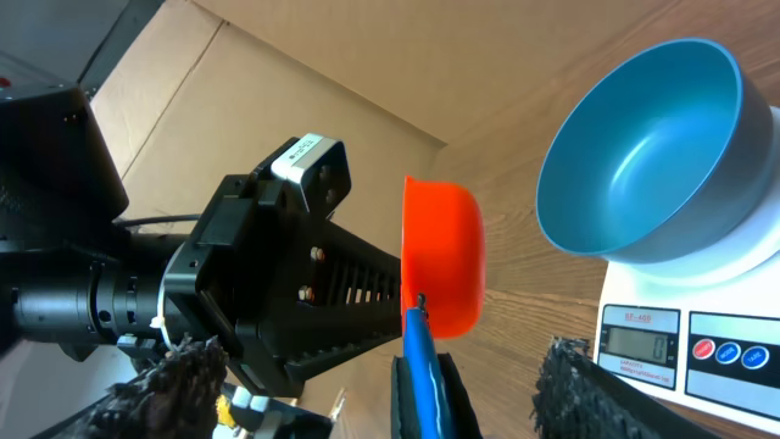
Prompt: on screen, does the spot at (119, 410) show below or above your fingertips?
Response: below

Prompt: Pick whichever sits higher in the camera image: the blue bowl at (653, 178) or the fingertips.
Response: the blue bowl at (653, 178)

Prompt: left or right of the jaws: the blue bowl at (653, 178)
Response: right

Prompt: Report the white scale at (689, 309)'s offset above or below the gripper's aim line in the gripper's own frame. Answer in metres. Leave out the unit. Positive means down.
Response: 0.101

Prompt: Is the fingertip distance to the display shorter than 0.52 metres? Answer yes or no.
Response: yes

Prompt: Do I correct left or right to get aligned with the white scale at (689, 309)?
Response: right

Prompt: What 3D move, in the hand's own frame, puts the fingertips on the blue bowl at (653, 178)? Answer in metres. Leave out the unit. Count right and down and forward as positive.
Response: (0.221, 0.035, 0.242)

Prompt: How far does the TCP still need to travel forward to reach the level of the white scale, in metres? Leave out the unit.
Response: 0.153

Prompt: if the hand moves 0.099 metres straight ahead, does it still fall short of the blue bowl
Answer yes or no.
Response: yes

